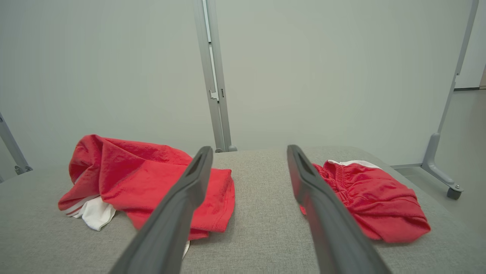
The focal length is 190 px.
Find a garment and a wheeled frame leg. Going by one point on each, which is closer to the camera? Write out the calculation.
Garment: at (380, 202), depth ~ 25.6 cm
Wheeled frame leg: at (429, 166), depth ~ 86.1 cm
Depths: 25.6 < 86.1
Answer: garment
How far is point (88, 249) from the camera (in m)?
0.262
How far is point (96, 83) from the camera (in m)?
0.763
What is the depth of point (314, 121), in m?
0.824
